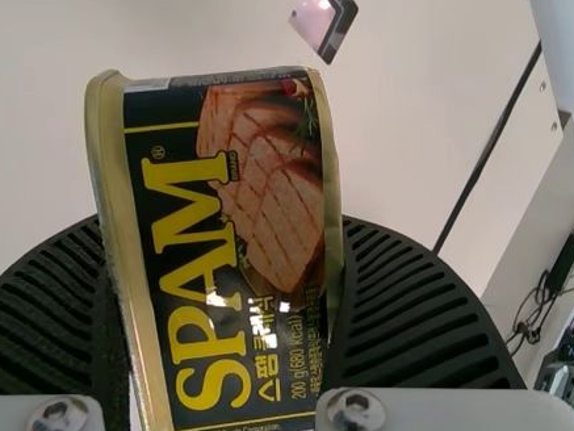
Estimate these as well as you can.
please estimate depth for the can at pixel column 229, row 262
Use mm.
It's about 106mm away.
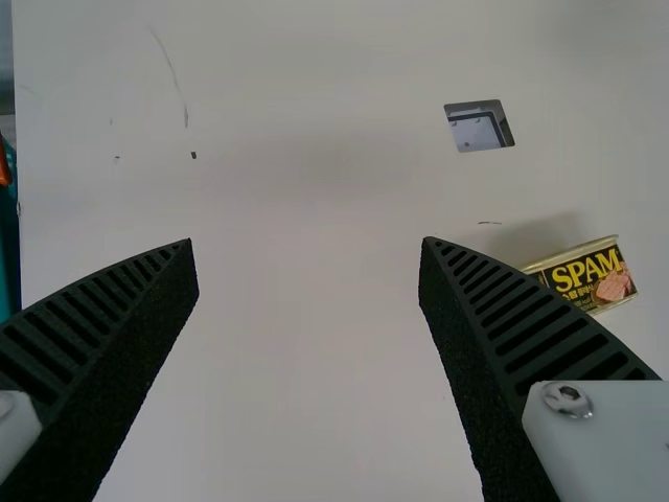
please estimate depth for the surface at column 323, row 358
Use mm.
It's about 303mm away.
